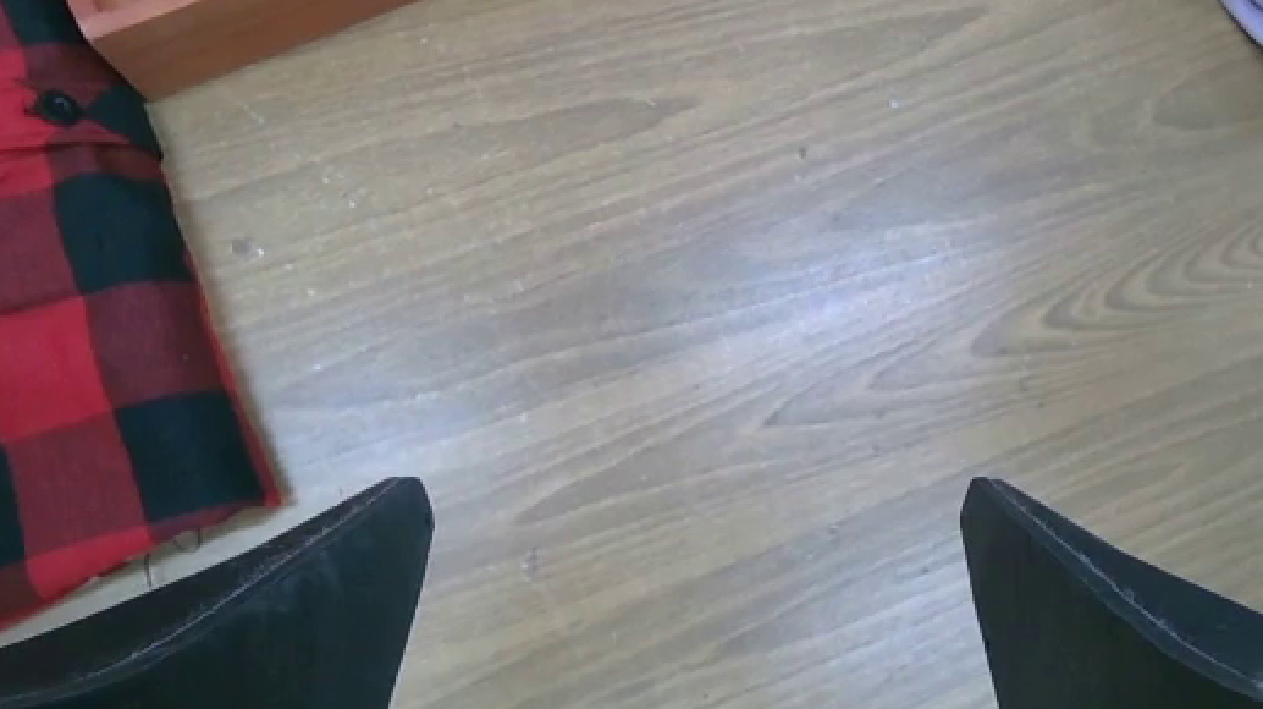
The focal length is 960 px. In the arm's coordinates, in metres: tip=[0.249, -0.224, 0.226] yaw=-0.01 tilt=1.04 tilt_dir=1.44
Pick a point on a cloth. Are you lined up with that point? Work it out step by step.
Cloth: pixel (101, 441)
Spot straight below the gripper: (607, 519)
Error right in the image ≈ -0.162 m
Error up in the image ≈ 0.023 m
Image right, in the arm's axes = (cos(yaw), sin(yaw)) = (cos(-0.01), sin(-0.01)) = (1.000, -0.010)
Image up, in the arm's axes = (-sin(yaw), cos(yaw)) = (0.010, 1.000)
Move = error right × image right + error up × image up = -0.162 × (1.000, -0.010) + 0.023 × (0.010, 1.000) = (-0.162, 0.025) m
Target = tip + move = (0.249, -0.224) + (-0.162, 0.025) = (0.087, -0.199) m
Distance to move = √((-0.162)² + 0.025²) = 0.164 m
Lined up (within 0.02 m)? 0.164 ≥ 0.02, so no
